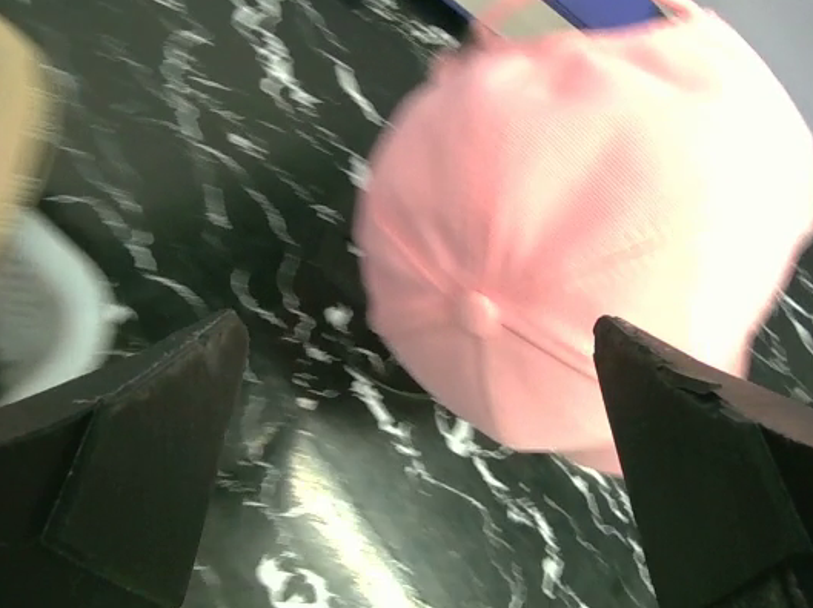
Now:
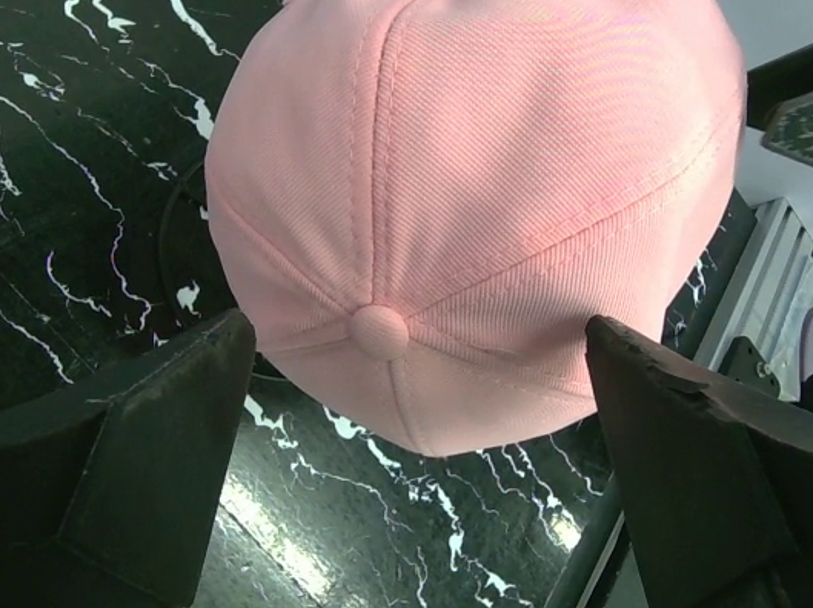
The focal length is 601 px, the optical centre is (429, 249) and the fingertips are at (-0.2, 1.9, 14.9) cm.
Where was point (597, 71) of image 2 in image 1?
[660, 138]
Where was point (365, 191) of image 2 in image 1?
[476, 207]
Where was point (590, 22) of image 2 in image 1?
[660, 103]
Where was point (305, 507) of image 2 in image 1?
[415, 507]
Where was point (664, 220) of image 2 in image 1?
[704, 253]
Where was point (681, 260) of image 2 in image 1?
[728, 292]
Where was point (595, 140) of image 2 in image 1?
[654, 186]
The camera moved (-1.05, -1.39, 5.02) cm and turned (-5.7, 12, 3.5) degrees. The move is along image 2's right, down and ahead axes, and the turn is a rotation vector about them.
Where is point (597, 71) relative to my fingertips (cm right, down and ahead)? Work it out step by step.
In image 1: (660, 138)
Lens distortion: small
With the camera's turn undone = (660, 138) rotated by (5.7, -12, -3.5) degrees = (520, 73)
Shift in x = 520 - 597 = -77 px
Pixels from centre = 520 - 429 = 91 px
Depth = (focal length * move right - pixels from centre * move ahead) / shift = (601 * (-1.05) - 91 * 5.02) / (-77) = (-631.05 - 456.82) / (-77) = -1087.87 / (-77) = 14.1 cm
Right of the camera = (x - centre x) * depth / focal length = (597 - 429) * 14.1 / 601 = 3.9 cm
Down from the camera = (y - centre y) * depth / focal length = (71 - 249) * 14.1 / 601 = -4.2 cm
From the fingertips = (right, down, depth) - fingertips = (3.9, -4.2, 14.1) - (-0.2, 1.9, 14.9) = (4.1, -6.1, -0.8) cm
Would the fingertips close on that exact spot? no
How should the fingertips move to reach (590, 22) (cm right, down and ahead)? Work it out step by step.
In image 1: (660, 103)
Lens distortion: small
With the camera's turn undone = (660, 103) rotated by (5.7, -12, -3.5) degrees = (518, 38)
Shift in x = 518 - 590 = -72 px
Pixels from centre = 518 - 429 = 89 px
Depth = (focal length * move right - pixels from centre * move ahead) / shift = (601 * (-1.05) - 89 * 5.02) / (-72) = (-631.05 - 446.78) / (-72) = -1077.83 / (-72) = 15.0 cm
Right of the camera = (x - centre x) * depth / focal length = (590 - 429) * 15.0 / 601 = 4.0 cm
Down from the camera = (y - centre y) * depth / focal length = (22 - 249) * 15.0 / 601 = -5.7 cm
From the fingertips = (right, down, depth) - fingertips = (4.0, -5.7, 15.0) - (-0.2, 1.9, 14.9) = (4.2, -7.6, 0.1) cm
Would the fingertips close on that exact spot? no
